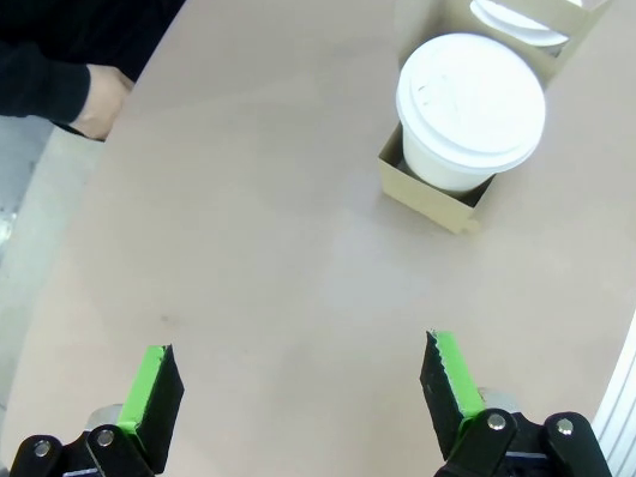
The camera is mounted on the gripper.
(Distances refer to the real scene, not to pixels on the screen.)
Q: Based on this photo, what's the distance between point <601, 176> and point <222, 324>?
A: about 41.0 cm
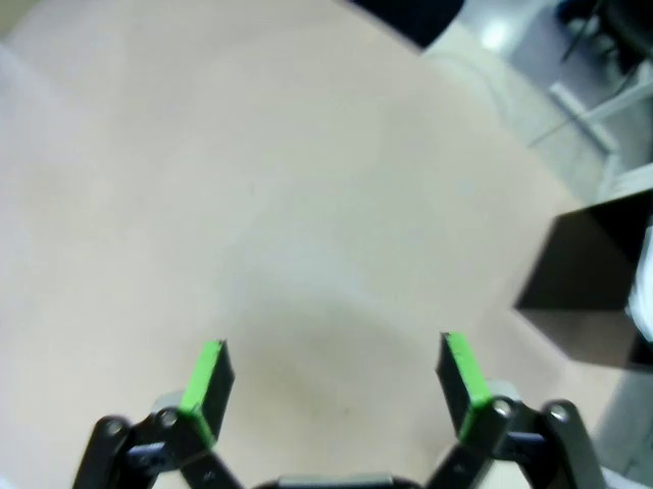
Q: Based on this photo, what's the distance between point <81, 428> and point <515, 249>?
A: about 43.3 cm
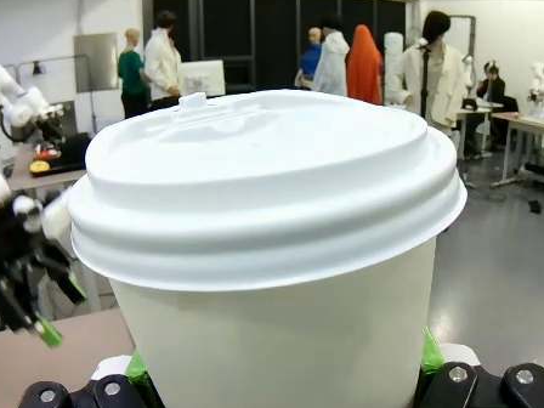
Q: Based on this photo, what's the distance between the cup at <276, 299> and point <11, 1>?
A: about 666.6 cm
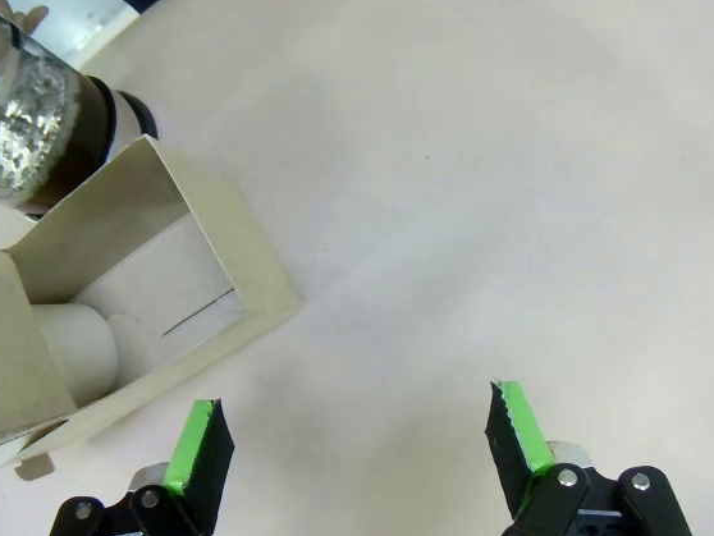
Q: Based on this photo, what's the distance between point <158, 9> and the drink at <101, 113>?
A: about 12.7 cm
